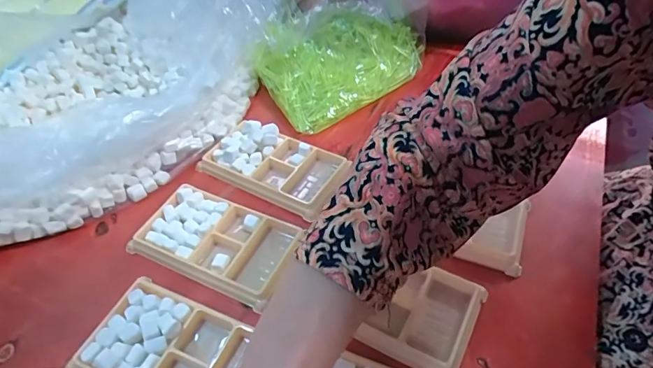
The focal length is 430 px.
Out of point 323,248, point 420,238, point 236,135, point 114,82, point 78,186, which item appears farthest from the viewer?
point 114,82

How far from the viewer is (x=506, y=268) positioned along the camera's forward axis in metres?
0.332

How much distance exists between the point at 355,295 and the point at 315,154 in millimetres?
227

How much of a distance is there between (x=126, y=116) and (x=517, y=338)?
0.350 m

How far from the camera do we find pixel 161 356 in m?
0.295

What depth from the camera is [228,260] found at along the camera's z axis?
1.130 feet

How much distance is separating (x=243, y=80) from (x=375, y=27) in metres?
0.176

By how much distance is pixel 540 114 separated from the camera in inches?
8.63

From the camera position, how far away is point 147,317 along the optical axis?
311 millimetres

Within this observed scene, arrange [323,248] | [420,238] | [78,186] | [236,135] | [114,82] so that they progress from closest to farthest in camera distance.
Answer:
[323,248], [420,238], [78,186], [236,135], [114,82]

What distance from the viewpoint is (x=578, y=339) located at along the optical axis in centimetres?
29.4

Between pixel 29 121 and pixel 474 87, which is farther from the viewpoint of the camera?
pixel 29 121

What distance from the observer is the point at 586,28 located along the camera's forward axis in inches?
7.83

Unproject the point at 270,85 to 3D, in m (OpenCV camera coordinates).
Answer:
(-0.064, -0.112, 0.494)

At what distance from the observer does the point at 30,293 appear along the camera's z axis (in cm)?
34.2

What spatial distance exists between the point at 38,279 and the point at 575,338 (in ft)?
1.337

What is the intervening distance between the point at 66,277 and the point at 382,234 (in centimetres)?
27.8

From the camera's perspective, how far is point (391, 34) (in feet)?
1.724

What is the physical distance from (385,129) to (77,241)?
0.291 metres

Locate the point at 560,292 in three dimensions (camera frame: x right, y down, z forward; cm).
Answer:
(17.5, 8.1, 32.3)

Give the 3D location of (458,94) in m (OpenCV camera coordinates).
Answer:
(0.069, -0.047, 0.226)

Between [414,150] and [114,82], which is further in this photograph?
[114,82]

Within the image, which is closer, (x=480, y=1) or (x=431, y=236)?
(x=431, y=236)
